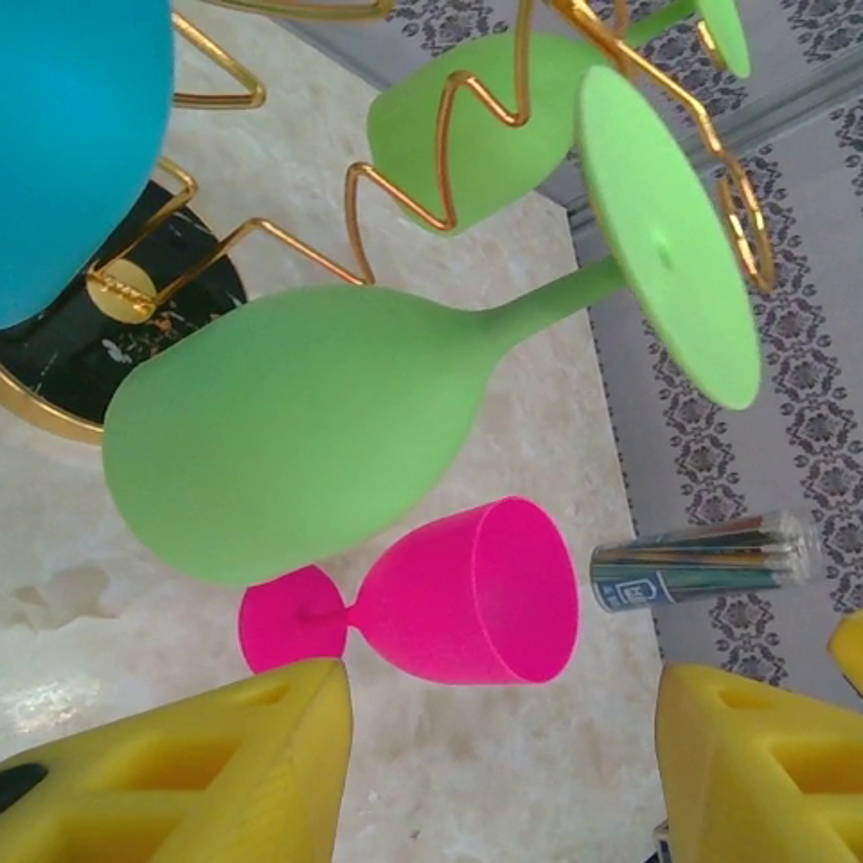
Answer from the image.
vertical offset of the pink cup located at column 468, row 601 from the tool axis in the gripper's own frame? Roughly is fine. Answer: For the arm to point straight at the pink cup located at column 468, row 601, its up/down shift in the gripper's frame is 11 cm down.
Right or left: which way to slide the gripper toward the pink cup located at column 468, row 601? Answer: To line up with the pink cup, the gripper must shift left.
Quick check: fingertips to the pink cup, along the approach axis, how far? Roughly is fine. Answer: To be level with the pink cup, the gripper must still advance 16 cm.
